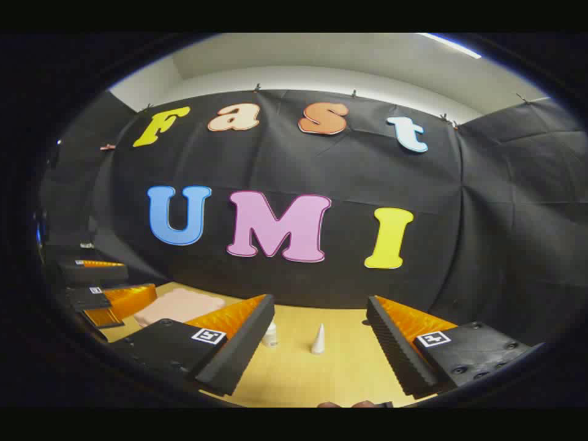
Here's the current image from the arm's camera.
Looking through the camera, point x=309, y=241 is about 67 cm away.
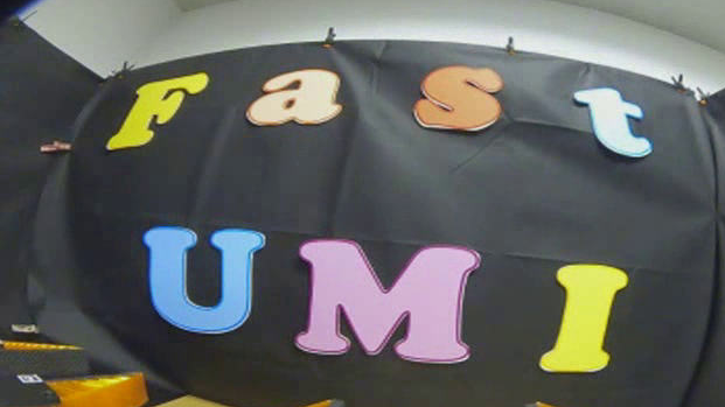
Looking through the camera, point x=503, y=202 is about 64 cm away.
